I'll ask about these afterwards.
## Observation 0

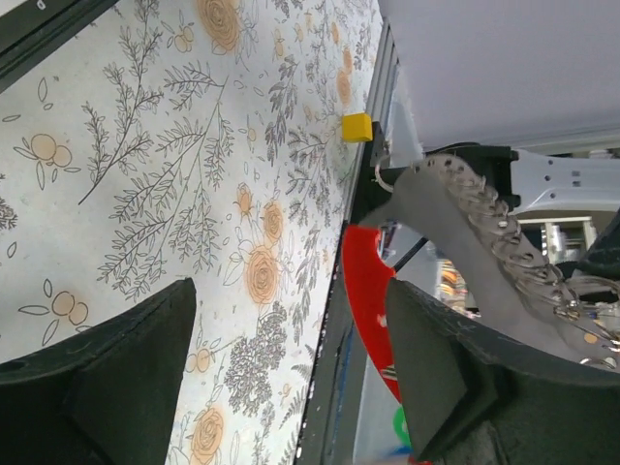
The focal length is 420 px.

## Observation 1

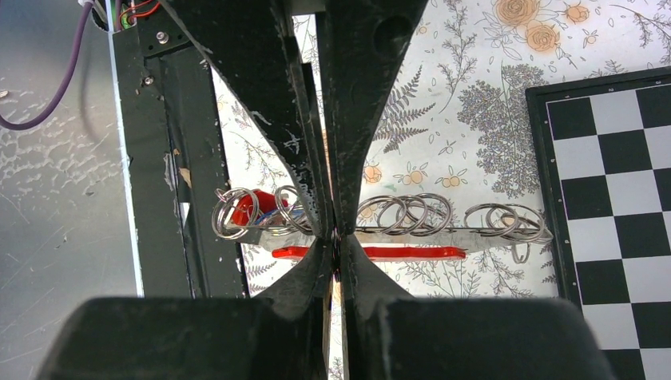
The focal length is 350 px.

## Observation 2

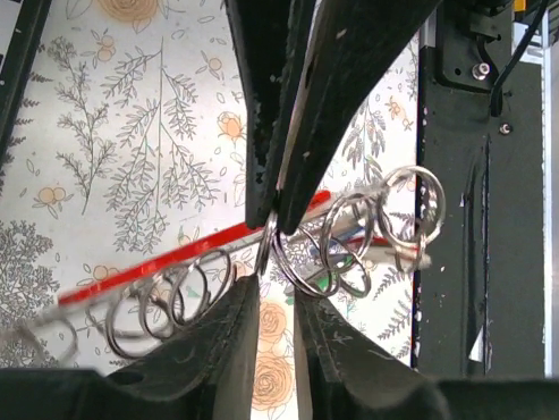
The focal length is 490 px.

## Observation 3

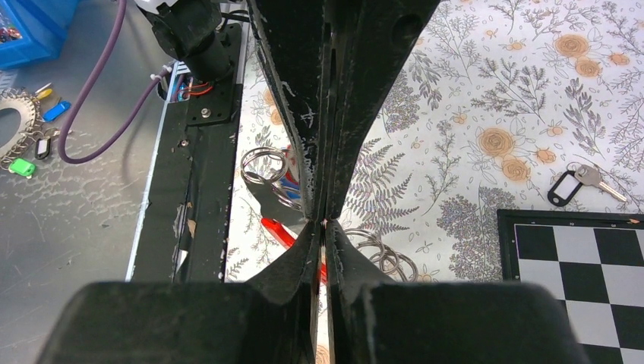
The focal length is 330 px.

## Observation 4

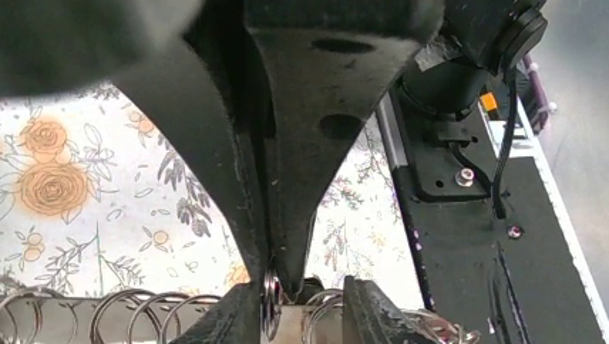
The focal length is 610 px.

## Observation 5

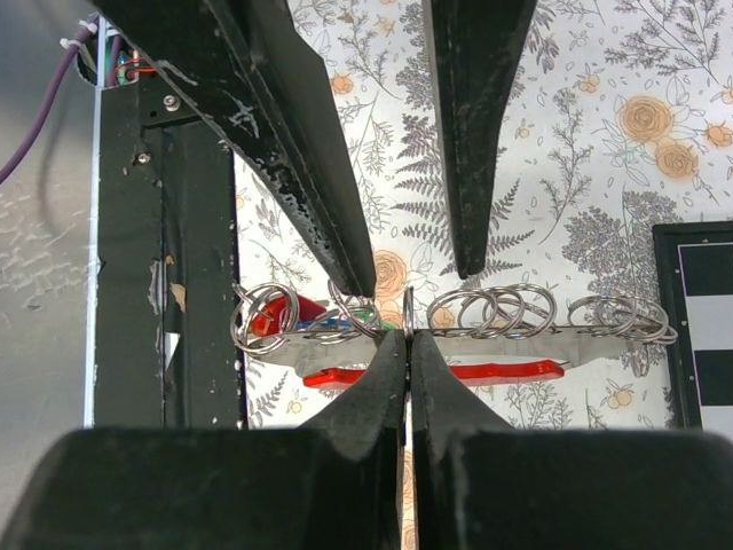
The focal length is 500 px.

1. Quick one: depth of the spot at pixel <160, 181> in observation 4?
41.4 centimetres.
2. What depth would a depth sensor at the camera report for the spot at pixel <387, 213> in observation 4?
43.5 centimetres.
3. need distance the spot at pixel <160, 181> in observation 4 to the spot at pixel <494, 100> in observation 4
28.5 centimetres.
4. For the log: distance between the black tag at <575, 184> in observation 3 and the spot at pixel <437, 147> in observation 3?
15.1 centimetres.
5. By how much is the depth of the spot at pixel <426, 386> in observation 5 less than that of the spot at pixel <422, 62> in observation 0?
60.6 centimetres.
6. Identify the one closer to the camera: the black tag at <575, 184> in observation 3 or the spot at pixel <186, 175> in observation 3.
The black tag at <575, 184> in observation 3.
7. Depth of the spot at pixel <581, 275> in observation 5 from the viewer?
34.8 centimetres.
